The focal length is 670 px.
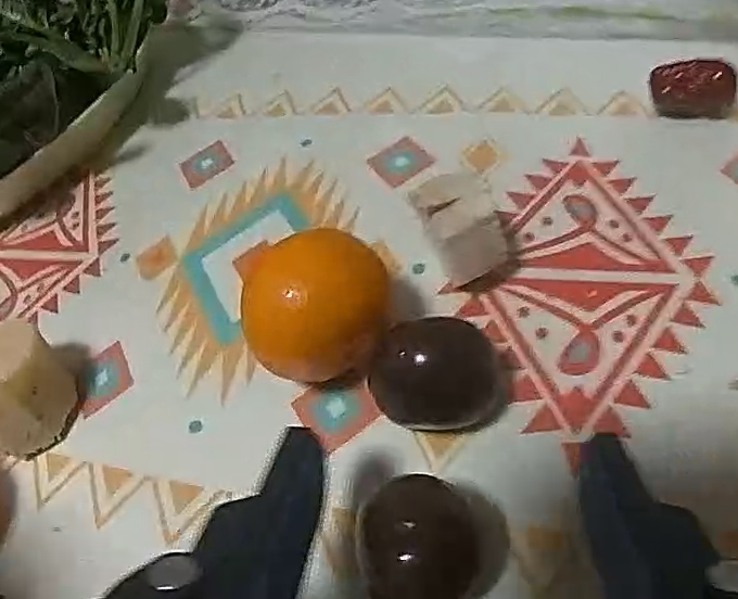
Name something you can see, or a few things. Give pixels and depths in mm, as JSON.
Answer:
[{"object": "dark round fruit", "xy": [421, 557], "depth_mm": 112}, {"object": "red date", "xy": [695, 87], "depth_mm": 188}]

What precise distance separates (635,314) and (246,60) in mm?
197

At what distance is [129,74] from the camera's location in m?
0.244

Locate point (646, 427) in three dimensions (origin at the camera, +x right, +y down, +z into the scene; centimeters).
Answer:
(6.2, 2.9, 13.9)

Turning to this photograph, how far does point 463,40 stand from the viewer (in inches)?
9.88

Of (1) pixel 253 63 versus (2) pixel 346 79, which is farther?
(1) pixel 253 63

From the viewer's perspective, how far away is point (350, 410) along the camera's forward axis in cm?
15.8

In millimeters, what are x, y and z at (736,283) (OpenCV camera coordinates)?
(96, -4, 157)

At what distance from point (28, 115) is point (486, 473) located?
18.6 cm

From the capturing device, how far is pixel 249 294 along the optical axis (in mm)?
149

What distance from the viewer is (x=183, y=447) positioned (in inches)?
6.27

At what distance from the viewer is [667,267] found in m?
0.164

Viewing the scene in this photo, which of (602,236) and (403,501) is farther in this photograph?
(602,236)

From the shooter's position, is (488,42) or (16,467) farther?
(488,42)

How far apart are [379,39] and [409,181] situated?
0.303 ft

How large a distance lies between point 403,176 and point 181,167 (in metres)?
0.084

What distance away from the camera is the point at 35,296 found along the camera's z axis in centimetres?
20.5

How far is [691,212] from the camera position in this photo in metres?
0.175
